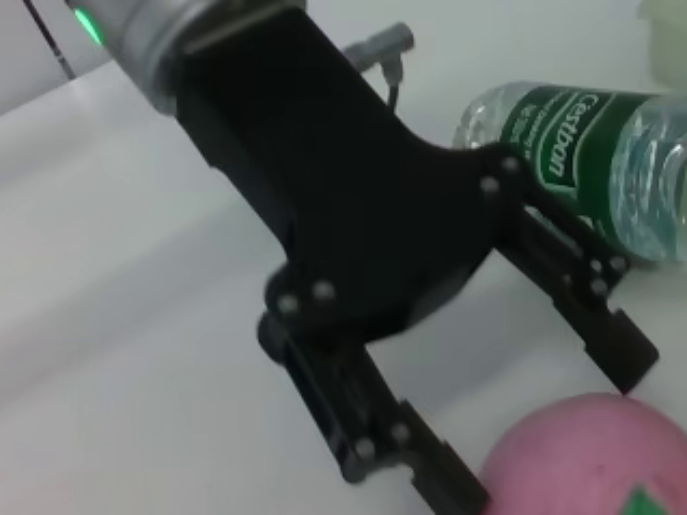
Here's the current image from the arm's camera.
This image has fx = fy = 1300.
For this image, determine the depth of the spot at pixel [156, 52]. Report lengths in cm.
37.6

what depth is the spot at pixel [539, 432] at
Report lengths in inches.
13.6

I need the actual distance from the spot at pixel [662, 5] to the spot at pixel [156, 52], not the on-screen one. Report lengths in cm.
24.6

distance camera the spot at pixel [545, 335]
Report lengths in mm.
471

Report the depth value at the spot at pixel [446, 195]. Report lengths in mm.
359

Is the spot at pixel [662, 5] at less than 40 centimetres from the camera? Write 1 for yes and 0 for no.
0

